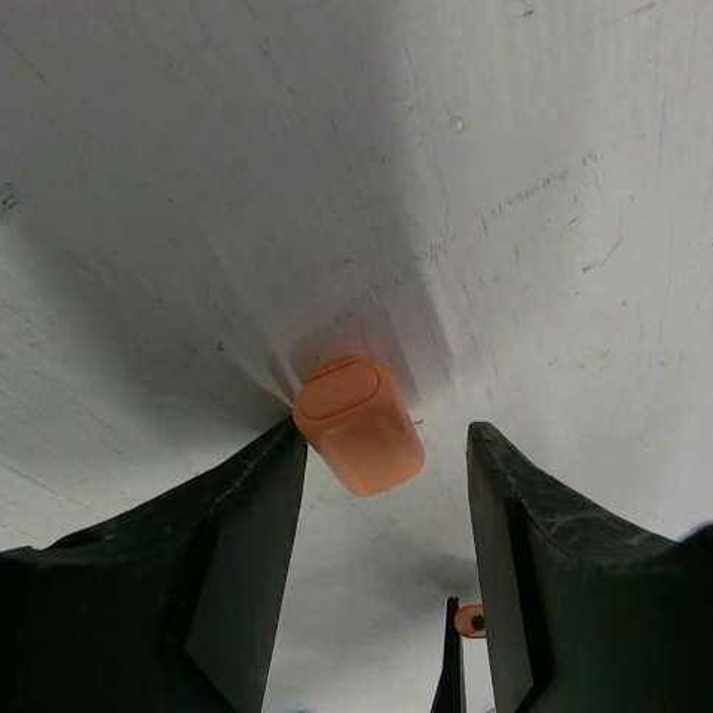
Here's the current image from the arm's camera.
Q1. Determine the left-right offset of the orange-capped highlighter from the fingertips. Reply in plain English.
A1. The side offset from the fingertips to the orange-capped highlighter works out to 6 mm left.

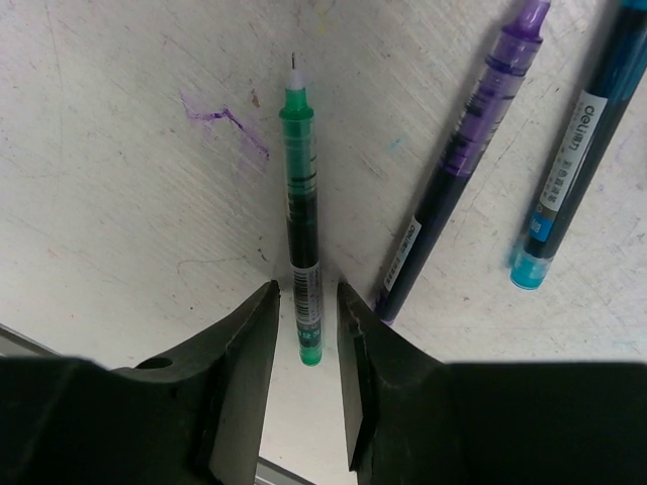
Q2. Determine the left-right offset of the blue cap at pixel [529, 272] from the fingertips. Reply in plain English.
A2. The side offset from the fingertips to the blue cap at pixel [529, 272] works out to 68 mm right.

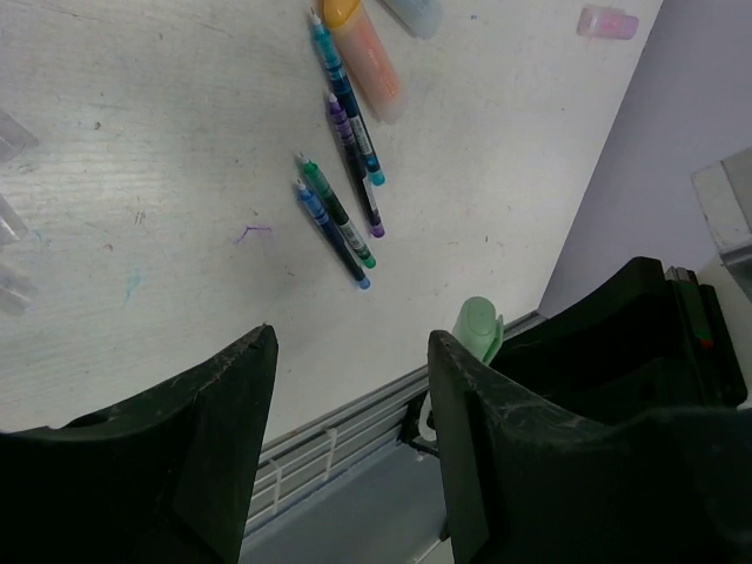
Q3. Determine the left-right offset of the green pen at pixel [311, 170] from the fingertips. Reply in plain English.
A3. The side offset from the fingertips to the green pen at pixel [311, 170] works out to 29 mm left.

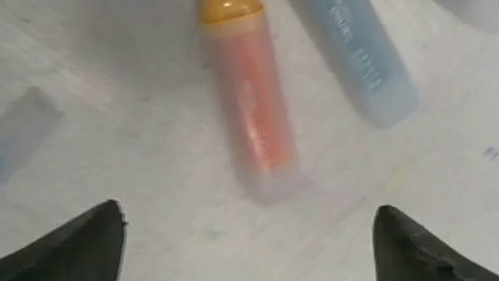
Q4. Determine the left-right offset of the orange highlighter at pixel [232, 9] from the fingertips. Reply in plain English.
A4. The side offset from the fingertips to the orange highlighter at pixel [232, 9] works out to 8 mm left.

